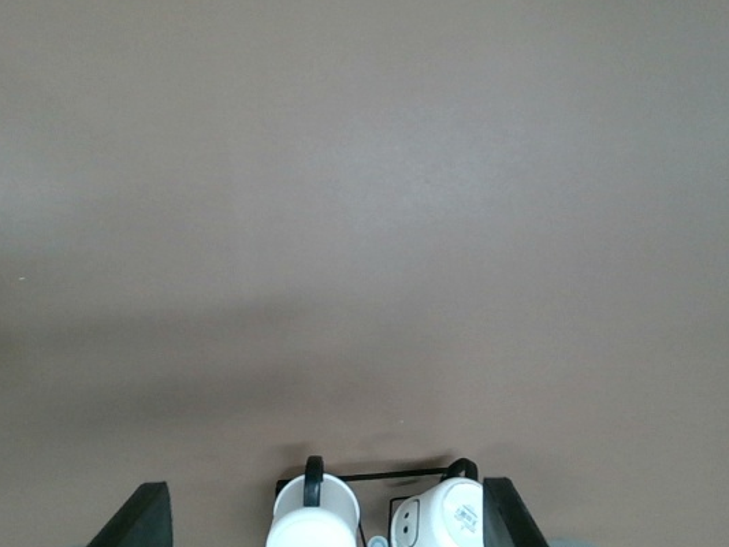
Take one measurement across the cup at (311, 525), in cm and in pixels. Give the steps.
Physical size: about 8.2 cm
Edge pixels: (274, 518), (354, 534)
Size in pixels = sqrt((354 - 274)^2 + (534 - 518)^2) = 82 px
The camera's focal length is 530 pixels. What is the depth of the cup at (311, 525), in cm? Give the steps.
Depth = focal length * physical size / size in pixels = 530 * 8.2 / 82 = 53.0 cm
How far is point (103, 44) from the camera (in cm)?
57.6
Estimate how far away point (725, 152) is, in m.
0.61
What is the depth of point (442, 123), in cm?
60.0
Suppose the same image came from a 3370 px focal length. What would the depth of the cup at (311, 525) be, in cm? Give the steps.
Depth = focal length * physical size / size in pixels = 3370 * 8.2 / 82 = 337.0 cm
